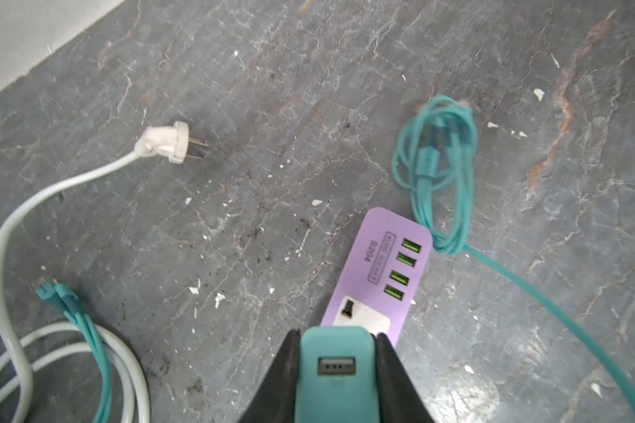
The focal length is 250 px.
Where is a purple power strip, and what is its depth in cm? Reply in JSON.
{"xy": [378, 277], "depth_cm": 16.7}
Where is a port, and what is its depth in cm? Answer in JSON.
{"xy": [395, 292], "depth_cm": 16.5}
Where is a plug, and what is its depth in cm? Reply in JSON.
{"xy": [164, 140], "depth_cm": 20.5}
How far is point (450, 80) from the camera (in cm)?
22.4
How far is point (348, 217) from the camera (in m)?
0.210
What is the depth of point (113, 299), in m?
0.221
